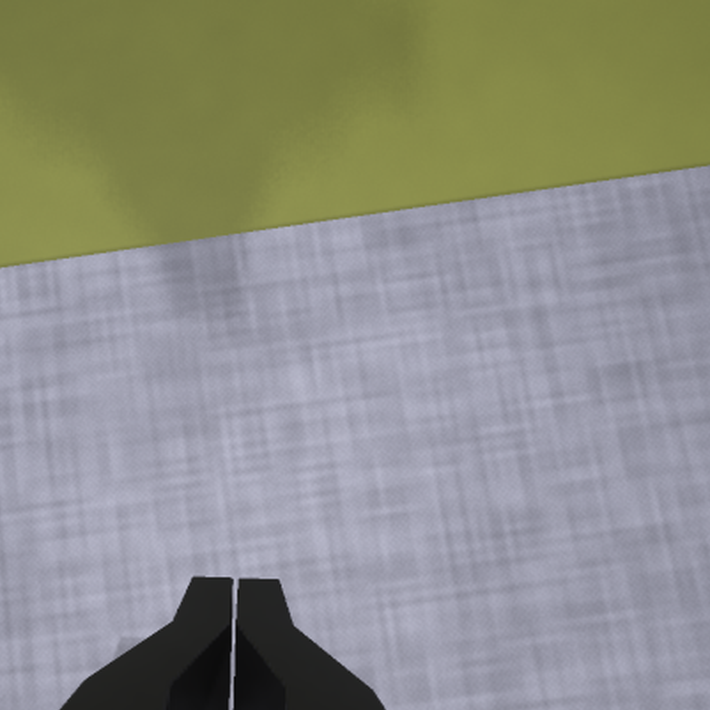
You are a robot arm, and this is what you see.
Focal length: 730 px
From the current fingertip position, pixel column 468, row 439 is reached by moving 2 inches right, 1 inch up and 3 inches forward.
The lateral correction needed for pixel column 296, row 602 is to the right.
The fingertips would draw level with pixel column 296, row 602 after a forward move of 2 inches.
